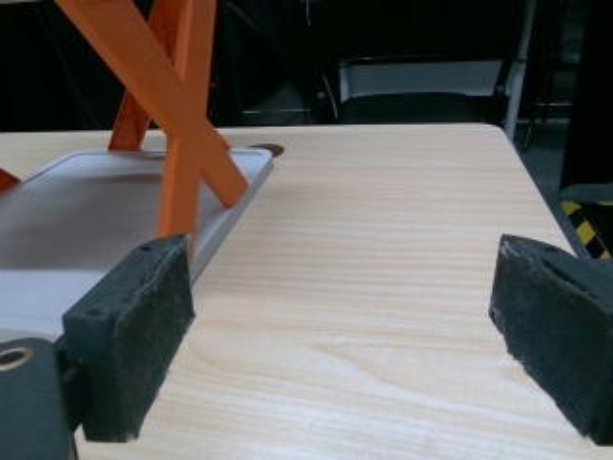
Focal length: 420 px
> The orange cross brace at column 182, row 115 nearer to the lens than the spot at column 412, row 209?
yes
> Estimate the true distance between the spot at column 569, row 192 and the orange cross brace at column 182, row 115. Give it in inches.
64.4 in
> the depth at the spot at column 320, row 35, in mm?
922 mm
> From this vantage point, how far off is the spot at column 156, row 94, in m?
0.214 m
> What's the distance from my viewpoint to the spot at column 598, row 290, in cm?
6.8 cm
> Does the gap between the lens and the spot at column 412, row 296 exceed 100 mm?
yes
